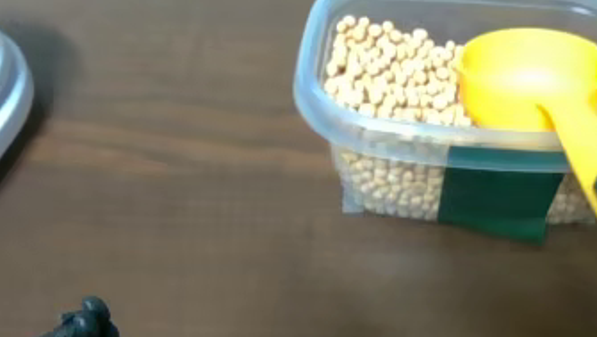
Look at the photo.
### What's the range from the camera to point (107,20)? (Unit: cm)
39.4 cm.

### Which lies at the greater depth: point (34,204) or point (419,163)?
Point (34,204).

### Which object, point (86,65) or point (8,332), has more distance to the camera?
Point (86,65).

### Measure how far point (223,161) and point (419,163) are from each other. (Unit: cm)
11.5 cm.

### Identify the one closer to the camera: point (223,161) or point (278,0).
Point (223,161).

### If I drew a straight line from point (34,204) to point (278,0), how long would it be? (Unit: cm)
20.3 cm.

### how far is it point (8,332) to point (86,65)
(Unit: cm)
17.0 cm.

